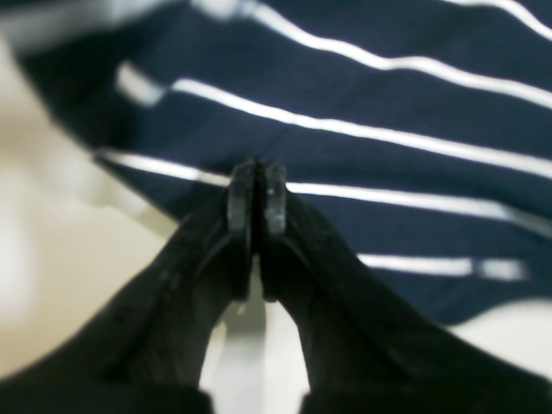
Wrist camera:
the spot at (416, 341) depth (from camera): 0.053m
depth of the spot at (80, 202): 0.108m
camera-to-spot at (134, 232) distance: 0.114m
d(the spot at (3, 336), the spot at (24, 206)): 0.055m
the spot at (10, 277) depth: 0.110m
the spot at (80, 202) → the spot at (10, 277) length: 0.040m
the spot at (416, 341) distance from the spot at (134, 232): 0.098m
